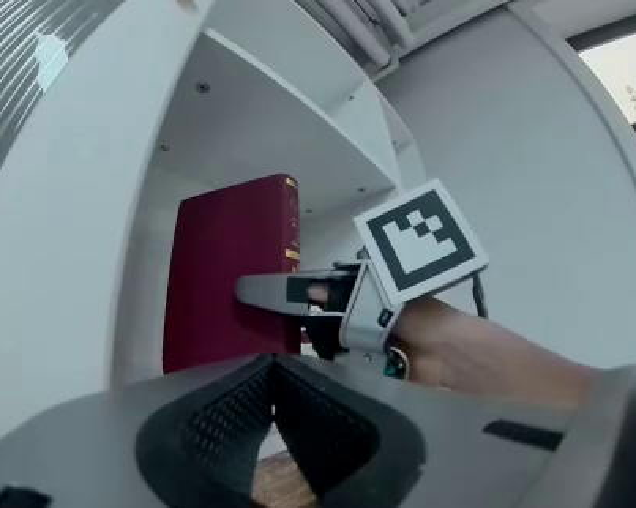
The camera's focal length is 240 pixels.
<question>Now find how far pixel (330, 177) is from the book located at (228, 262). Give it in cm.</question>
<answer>Approximately 24.2 cm.</answer>
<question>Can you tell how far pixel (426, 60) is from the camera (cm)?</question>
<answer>Pixel (426, 60) sits about 106.2 cm away.</answer>
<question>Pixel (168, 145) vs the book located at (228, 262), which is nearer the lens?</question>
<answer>The book located at (228, 262) is closer to the camera.</answer>
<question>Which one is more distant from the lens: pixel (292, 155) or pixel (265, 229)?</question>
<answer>I'd go with pixel (292, 155).</answer>
